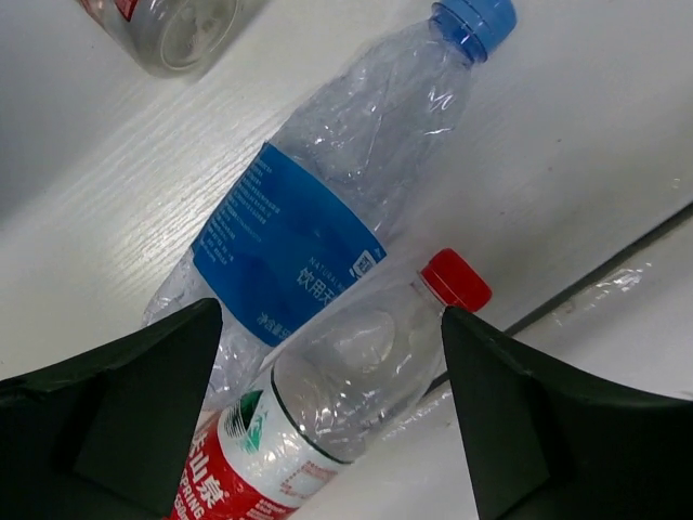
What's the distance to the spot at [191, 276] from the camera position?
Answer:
roughly 8.0 inches
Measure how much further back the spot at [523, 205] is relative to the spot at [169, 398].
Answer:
roughly 4.4 inches
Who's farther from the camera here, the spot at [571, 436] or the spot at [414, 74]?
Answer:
the spot at [414, 74]
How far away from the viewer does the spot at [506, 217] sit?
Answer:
roughly 8.7 inches
